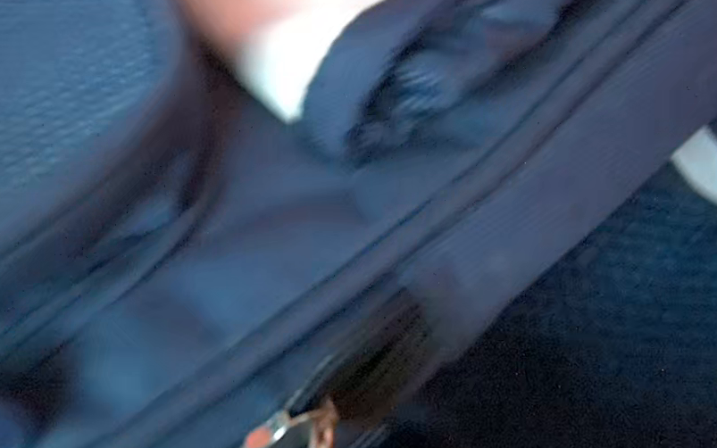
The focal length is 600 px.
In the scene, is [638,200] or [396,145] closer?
[396,145]

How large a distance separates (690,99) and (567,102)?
0.030 meters

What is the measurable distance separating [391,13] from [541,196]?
42 millimetres

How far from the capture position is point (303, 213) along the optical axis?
4.18 inches

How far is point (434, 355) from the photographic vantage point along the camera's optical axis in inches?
4.42

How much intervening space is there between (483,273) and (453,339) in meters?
0.013

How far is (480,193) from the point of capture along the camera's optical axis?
10.8cm

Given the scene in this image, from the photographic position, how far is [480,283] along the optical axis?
0.113 meters

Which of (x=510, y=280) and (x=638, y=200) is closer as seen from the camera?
(x=510, y=280)

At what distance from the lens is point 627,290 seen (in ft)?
0.428

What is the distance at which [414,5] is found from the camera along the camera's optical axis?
10.9 centimetres

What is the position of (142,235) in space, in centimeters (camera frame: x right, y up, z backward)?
(-3.8, -0.2, -10.2)

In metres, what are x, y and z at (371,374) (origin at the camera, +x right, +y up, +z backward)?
(0.002, -0.024, -0.108)

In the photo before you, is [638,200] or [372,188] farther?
[638,200]

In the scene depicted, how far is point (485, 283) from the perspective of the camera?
0.113 meters

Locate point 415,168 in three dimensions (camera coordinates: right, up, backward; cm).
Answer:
(1.0, 1.0, -10.9)

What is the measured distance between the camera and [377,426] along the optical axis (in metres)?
0.120

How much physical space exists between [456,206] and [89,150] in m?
0.063

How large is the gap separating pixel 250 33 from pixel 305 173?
0.031m

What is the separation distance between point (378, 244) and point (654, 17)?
0.068 metres

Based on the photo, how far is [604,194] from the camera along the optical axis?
11.9cm
